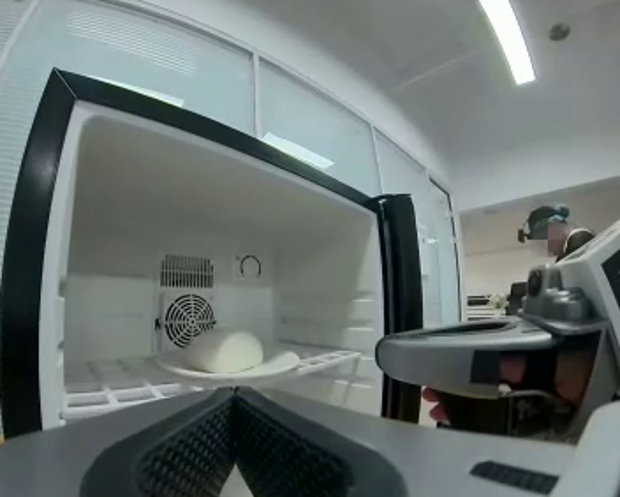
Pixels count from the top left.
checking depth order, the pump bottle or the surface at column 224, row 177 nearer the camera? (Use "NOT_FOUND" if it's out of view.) NOT_FOUND
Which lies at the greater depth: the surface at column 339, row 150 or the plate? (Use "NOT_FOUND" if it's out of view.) surface at column 339, row 150
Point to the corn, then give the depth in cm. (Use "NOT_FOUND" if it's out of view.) NOT_FOUND
